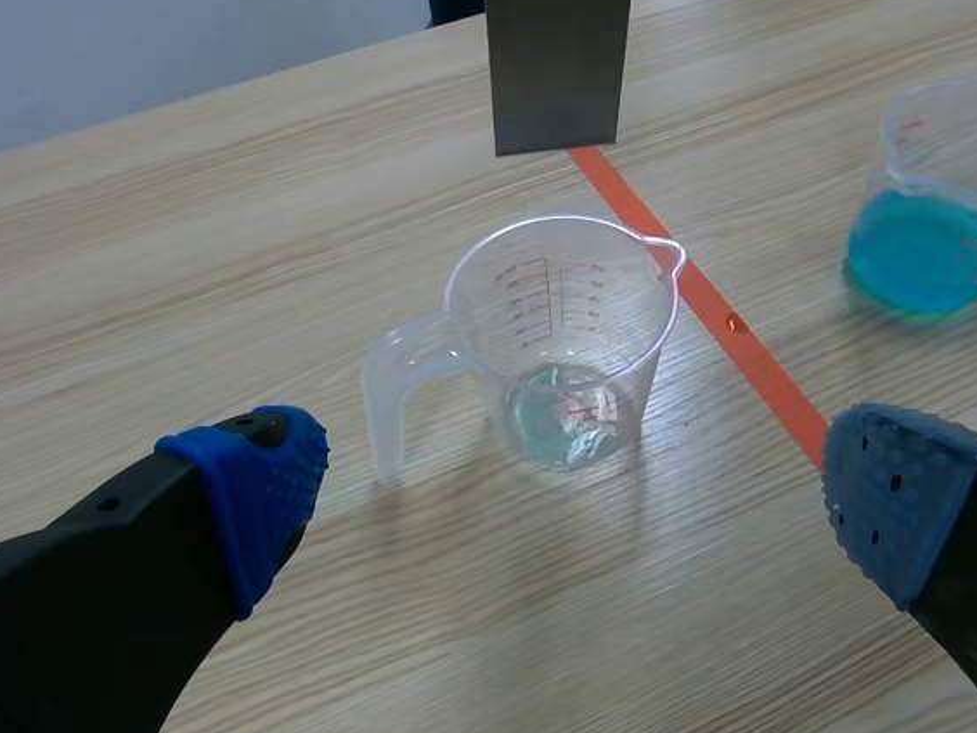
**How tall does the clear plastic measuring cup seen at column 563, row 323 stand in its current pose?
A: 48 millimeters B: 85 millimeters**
B

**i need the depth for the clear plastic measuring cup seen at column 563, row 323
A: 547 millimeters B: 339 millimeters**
B

